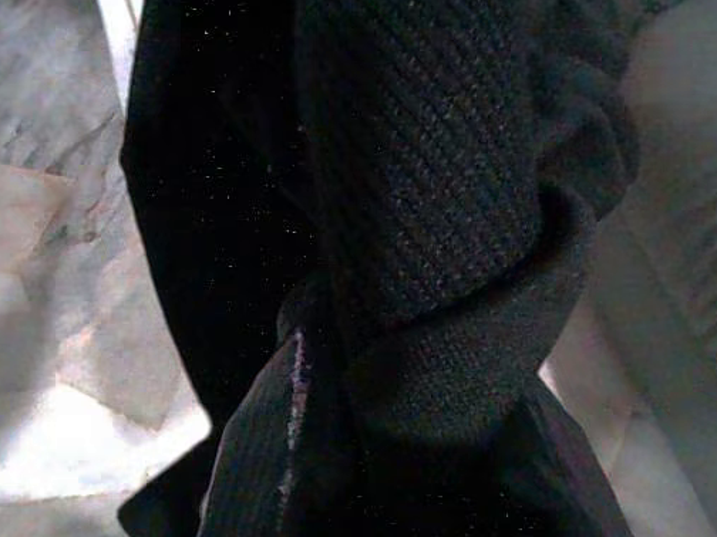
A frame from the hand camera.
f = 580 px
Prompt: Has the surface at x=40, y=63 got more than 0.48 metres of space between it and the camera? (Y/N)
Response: Y

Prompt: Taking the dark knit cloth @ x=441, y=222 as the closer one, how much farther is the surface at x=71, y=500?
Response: 0.643 metres

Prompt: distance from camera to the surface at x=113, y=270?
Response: 0.863 metres

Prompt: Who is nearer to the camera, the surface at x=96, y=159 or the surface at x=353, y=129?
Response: the surface at x=353, y=129

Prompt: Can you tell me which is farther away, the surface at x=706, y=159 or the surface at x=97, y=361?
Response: the surface at x=97, y=361

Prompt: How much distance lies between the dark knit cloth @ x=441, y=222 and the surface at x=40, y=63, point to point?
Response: 1.291 metres

